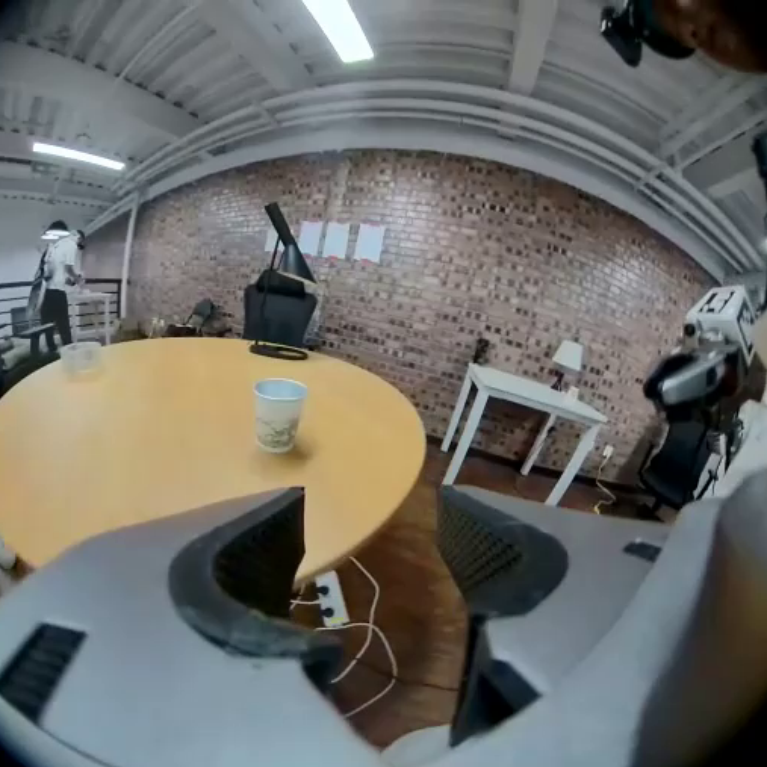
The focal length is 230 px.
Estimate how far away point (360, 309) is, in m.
1.769
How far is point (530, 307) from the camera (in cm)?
142.2
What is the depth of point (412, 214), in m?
1.479
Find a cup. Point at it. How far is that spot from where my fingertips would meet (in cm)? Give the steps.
Where the fingertips would meet: at (383, 486), depth ≈ 11.0 cm
Cup: at (279, 404), depth ≈ 26.8 cm
Ahead = object depth - fingertip depth = 26.8 - 11.0 = 15.8 cm
Right of the fingertips ≈ -11.7 cm
Down from the fingertips ≈ -2.5 cm
Straight-line distance = √(ahead² + right² + down²) = √(15.8² + (-11.7)² + (-2.5)²) = 19.8 cm
